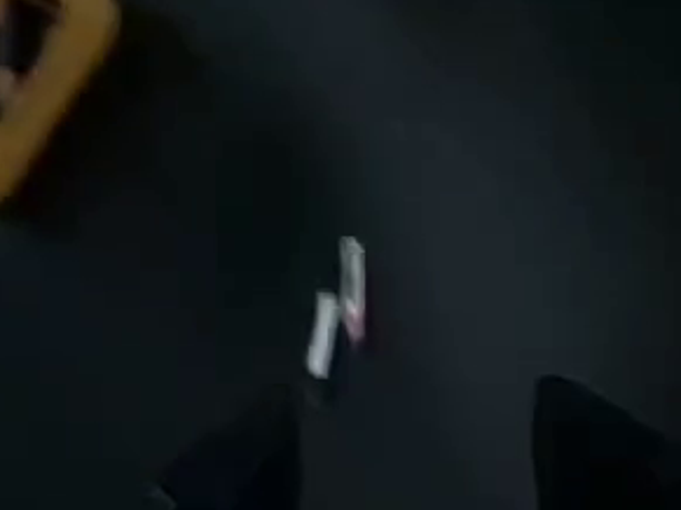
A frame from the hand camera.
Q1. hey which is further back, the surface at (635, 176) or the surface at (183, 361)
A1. surface at (183, 361)

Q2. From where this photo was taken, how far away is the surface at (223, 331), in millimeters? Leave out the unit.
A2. 340

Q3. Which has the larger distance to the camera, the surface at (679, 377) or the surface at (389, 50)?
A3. surface at (389, 50)

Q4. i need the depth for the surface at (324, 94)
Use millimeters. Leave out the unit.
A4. 345

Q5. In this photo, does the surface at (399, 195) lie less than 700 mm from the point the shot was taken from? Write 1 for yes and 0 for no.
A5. 1

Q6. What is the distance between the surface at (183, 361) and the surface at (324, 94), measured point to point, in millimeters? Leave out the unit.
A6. 136

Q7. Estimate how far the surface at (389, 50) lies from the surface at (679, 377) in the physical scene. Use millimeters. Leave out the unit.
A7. 179

